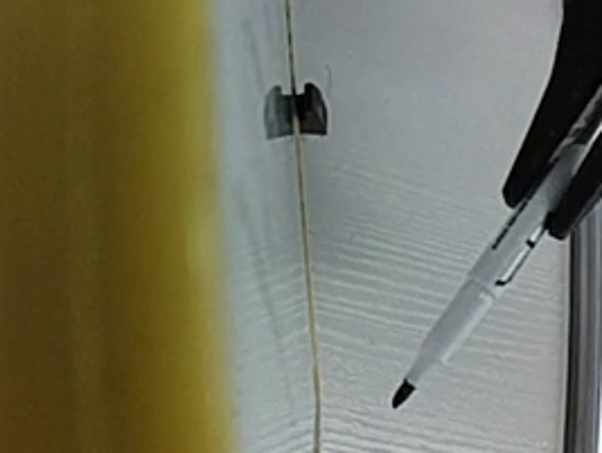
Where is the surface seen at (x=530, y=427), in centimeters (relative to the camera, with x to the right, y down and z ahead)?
(10.7, 9.6, 34.4)

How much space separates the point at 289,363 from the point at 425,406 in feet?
0.21

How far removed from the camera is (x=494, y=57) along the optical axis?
41.4 centimetres

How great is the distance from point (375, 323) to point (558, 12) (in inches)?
9.84

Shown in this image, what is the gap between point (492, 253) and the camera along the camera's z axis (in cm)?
19.0

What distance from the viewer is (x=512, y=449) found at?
1.101 feet

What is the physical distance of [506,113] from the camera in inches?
15.85

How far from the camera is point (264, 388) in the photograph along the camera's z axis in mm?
301

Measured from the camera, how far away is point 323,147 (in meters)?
0.35

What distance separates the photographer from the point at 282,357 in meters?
0.31

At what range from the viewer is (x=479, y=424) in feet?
1.09

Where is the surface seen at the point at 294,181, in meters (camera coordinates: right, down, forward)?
(-0.003, -0.020, 0.338)

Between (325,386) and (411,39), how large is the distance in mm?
190

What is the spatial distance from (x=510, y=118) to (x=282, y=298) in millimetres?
172

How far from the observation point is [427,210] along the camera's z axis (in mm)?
361

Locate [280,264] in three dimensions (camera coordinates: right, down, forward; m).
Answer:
(-0.008, 0.016, 0.322)

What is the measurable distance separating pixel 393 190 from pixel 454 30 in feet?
0.37
